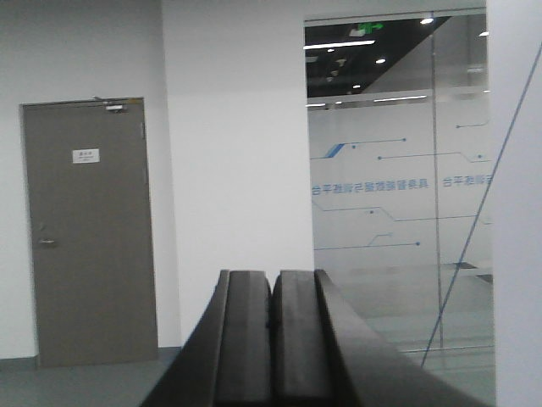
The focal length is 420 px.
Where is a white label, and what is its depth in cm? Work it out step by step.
Pixel: (85, 154)
Edges: (72, 156), (99, 156)
Apparent size = 99 - 72 = 27 px
Real size: about 22.5 cm
Depth = focal length * real size / apparent size = 420 * 22.5 / 27 = 350.0 cm
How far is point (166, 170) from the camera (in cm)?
349.3
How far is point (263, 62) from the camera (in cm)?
321.0
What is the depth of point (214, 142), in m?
3.248
